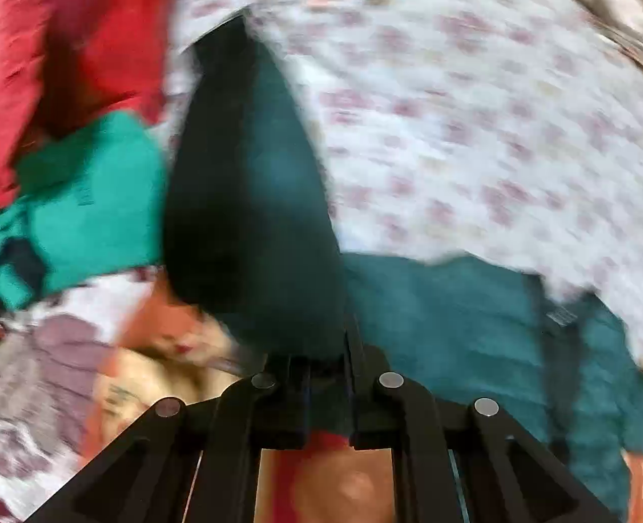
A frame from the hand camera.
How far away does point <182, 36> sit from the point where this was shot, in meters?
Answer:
0.349m
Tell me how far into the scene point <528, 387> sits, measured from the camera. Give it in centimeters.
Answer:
29.6cm
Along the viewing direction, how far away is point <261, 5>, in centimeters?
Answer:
32.8cm
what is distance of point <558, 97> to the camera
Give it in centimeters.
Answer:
29.8cm
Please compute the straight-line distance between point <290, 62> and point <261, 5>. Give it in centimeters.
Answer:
10.8cm
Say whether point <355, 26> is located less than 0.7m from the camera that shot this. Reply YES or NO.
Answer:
YES
